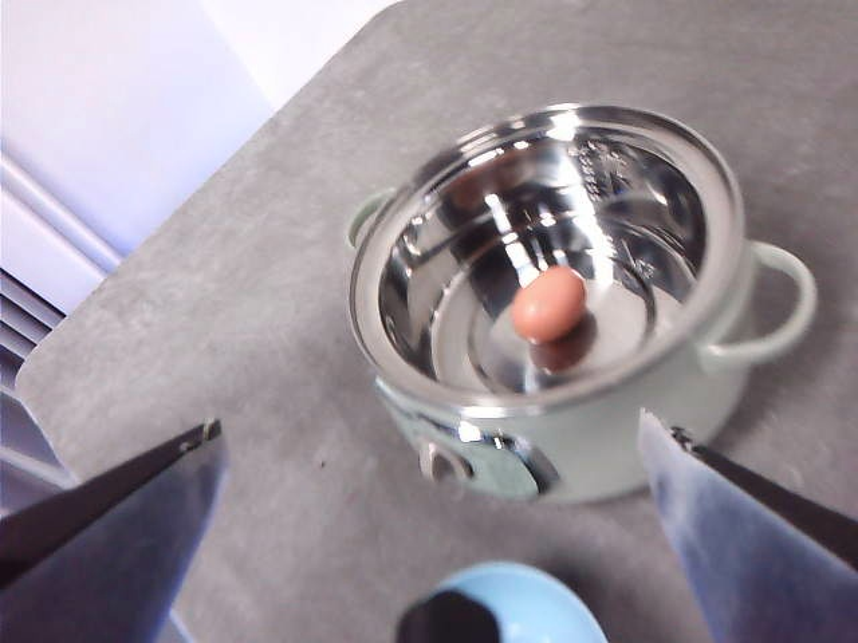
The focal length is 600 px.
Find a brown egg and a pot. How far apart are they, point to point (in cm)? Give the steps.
Brown egg: pixel (550, 307), depth ≈ 38.8 cm
Pot: pixel (611, 193), depth ≈ 42.1 cm
Offset in the image plane ≈ 9.3 cm
Depth offset = 42.1 − 38.8 = 3.3 cm
Total distance = √(offset in the image plane² + depth offset²) = √(9.3² + 3.3²) = 9.9 cm
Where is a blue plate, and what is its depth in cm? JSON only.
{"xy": [534, 608], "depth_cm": 34.3}
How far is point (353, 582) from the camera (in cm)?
42.3
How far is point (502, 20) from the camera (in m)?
0.798
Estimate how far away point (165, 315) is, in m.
0.696
